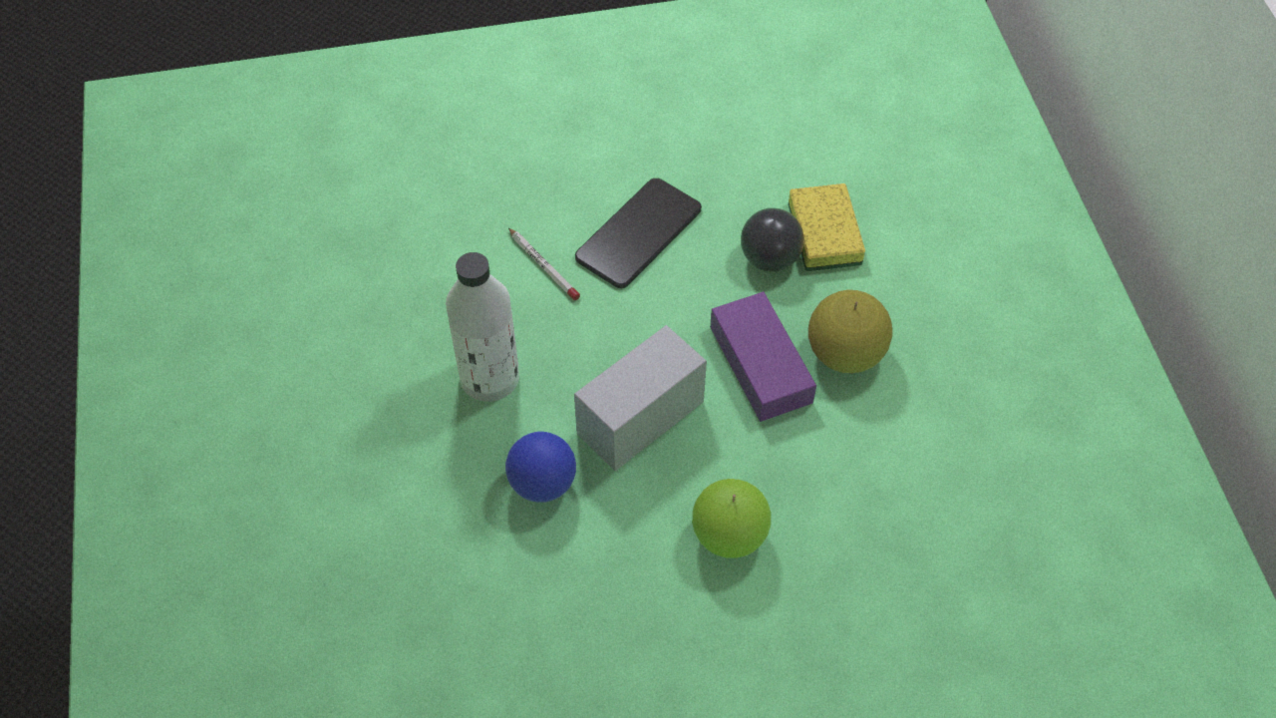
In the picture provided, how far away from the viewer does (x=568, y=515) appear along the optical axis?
4.430 ft

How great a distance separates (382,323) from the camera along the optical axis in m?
1.474

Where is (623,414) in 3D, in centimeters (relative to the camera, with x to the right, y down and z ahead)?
(-1.3, 5.2, 132.5)

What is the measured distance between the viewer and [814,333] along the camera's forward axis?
1403 millimetres

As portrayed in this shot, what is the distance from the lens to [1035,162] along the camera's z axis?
1598mm

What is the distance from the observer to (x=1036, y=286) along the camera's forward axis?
1501 millimetres

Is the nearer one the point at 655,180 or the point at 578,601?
the point at 578,601

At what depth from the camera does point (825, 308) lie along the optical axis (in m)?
1.400

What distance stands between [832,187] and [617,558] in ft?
1.604

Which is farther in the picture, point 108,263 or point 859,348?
point 108,263

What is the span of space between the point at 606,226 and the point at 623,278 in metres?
0.072

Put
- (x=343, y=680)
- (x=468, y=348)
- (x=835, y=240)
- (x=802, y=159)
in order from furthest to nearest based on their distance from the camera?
(x=802, y=159) > (x=835, y=240) > (x=468, y=348) > (x=343, y=680)

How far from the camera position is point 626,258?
4.957ft

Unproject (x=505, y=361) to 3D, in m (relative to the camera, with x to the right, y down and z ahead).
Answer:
(-0.128, 0.002, 1.378)

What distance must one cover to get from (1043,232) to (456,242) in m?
0.635

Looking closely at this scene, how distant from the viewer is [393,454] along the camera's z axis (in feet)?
4.551

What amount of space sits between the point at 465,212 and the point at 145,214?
34.9 centimetres
